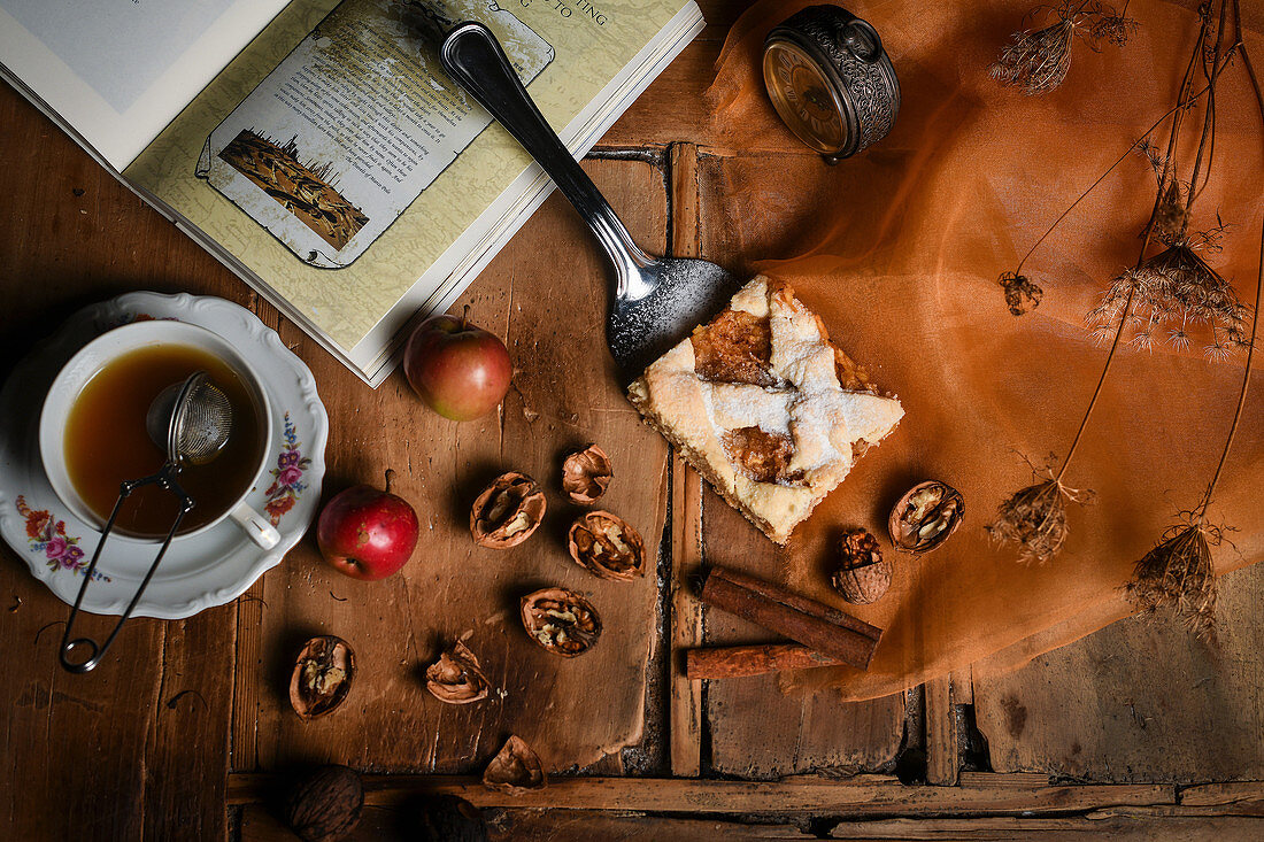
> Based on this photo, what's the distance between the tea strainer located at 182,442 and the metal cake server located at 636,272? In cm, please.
That's roughly 20.8 centimetres.
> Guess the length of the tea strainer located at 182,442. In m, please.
About 0.131 metres, I think.
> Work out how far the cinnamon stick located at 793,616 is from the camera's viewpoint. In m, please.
Somewhere near 0.451 metres.
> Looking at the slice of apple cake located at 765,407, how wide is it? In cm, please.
8.6 centimetres or so.
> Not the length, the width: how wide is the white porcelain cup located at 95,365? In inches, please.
I'd put it at 3.5 inches.
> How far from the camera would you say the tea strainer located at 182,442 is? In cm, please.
Its depth is about 39.9 centimetres.
